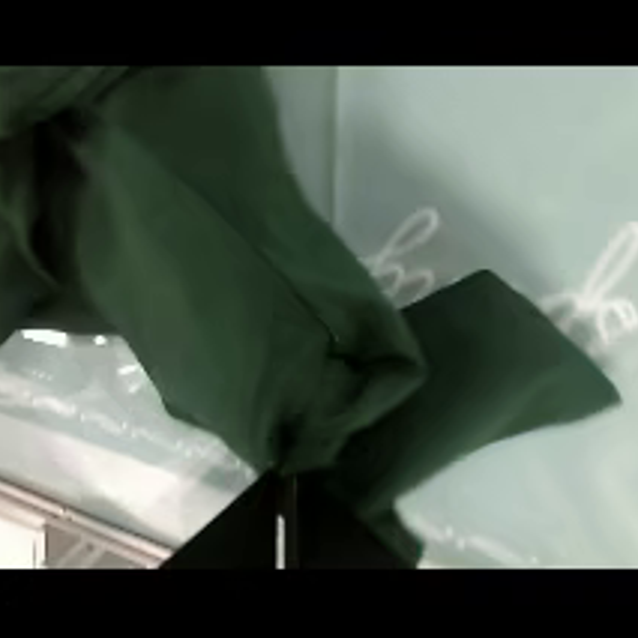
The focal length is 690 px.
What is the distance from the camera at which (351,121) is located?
25.0cm

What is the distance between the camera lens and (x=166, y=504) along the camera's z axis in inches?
15.02

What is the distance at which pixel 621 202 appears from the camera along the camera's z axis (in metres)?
0.224

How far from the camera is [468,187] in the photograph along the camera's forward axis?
0.793ft

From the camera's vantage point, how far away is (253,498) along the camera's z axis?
0.165m

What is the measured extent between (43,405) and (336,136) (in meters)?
0.246

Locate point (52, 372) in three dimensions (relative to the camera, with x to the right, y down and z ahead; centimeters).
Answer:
(-14.9, 3.0, 37.4)

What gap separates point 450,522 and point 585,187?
14.8cm

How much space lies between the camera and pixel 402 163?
0.815 ft

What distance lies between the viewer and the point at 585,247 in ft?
0.762

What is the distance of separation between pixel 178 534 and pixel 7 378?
0.136 metres

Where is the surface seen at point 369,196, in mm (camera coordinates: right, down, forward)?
(19, -45, 258)

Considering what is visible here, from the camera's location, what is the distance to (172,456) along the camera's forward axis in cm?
36.0

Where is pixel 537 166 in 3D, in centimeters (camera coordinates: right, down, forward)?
(7.0, -4.9, 23.0)

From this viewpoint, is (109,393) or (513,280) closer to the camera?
(513,280)

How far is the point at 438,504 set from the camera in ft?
0.966

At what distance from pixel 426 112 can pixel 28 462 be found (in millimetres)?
331

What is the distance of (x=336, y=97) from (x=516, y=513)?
0.577ft

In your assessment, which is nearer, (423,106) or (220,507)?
(423,106)

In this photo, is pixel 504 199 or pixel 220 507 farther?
pixel 220 507

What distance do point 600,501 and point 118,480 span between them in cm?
25.8
